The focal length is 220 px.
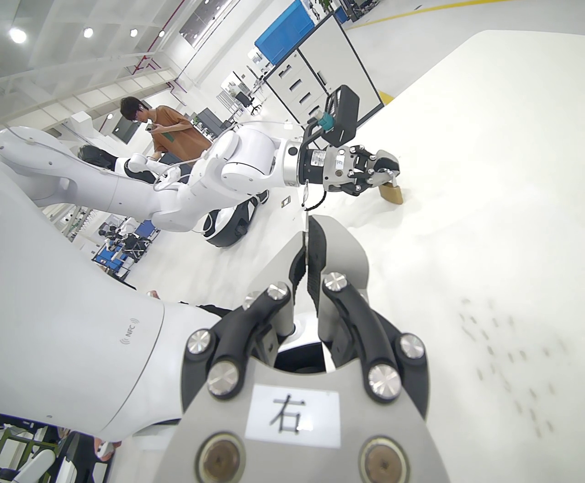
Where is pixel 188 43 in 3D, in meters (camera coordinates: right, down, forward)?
(-2.678, -4.445, 5.005)

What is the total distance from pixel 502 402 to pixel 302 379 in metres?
0.219

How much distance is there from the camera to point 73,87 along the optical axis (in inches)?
170.32

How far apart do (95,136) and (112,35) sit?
7.075ft

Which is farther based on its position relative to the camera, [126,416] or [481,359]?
[126,416]

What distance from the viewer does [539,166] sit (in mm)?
247

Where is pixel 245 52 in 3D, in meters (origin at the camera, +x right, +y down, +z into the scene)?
(-1.305, -4.184, 5.077)

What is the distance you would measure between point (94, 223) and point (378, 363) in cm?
603.5

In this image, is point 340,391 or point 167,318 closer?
point 340,391

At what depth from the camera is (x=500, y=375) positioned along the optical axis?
177mm

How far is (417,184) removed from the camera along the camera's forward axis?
1.182 feet

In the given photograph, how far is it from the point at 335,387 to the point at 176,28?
7.348 metres

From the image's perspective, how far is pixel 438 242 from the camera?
284 millimetres

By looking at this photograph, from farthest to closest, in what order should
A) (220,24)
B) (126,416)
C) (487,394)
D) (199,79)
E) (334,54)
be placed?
1. (199,79)
2. (220,24)
3. (334,54)
4. (126,416)
5. (487,394)

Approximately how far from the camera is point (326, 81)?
1730 millimetres

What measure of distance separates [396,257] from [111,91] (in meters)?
7.393

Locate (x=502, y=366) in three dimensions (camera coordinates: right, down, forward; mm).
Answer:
(175, 120, 179)

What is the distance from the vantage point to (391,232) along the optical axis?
342 millimetres

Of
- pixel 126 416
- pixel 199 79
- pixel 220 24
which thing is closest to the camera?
pixel 126 416

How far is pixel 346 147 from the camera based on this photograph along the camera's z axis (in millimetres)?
355

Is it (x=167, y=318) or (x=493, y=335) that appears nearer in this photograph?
(x=493, y=335)

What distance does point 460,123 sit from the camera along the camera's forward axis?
0.368m

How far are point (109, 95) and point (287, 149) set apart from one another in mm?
7119
